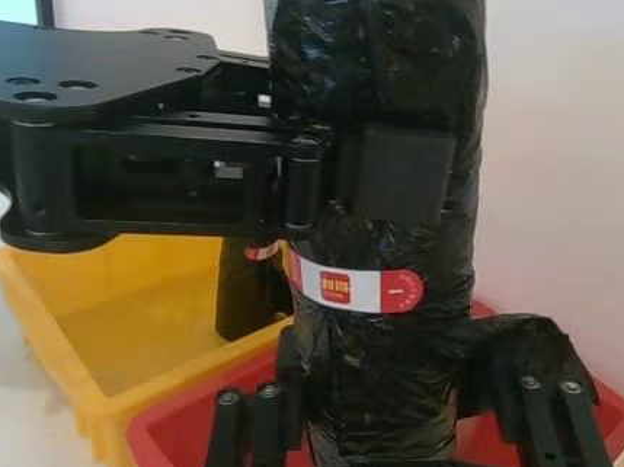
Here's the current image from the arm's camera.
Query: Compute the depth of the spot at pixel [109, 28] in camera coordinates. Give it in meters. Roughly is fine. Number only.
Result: 0.72
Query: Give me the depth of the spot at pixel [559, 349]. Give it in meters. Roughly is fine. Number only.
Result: 0.15
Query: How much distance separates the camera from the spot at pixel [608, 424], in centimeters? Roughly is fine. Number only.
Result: 33
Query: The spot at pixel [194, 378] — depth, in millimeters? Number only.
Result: 320
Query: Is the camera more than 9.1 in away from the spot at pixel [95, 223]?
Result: Nope
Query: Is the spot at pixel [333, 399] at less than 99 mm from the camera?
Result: Nope
